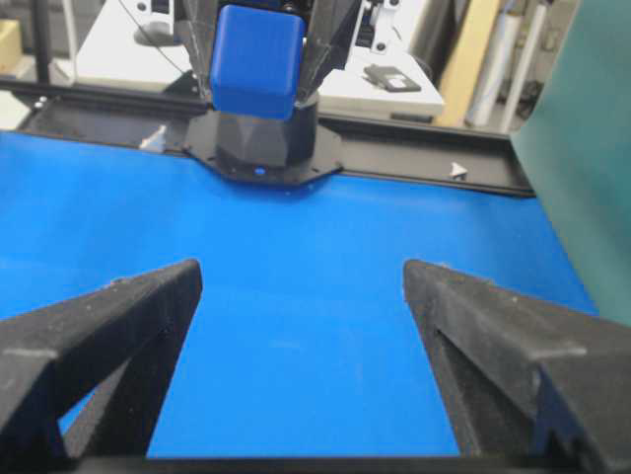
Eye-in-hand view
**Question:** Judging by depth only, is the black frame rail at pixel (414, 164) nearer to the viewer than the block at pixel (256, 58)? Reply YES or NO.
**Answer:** NO.

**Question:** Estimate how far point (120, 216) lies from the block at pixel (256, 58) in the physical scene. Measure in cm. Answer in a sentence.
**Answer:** The straight-line distance between the block at pixel (256, 58) and point (120, 216) is 42.7 centimeters.

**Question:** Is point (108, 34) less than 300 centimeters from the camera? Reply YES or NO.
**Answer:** YES.

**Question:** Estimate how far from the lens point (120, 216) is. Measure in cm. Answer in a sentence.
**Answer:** Seen from the camera, point (120, 216) lies at a depth of 67.0 centimeters.

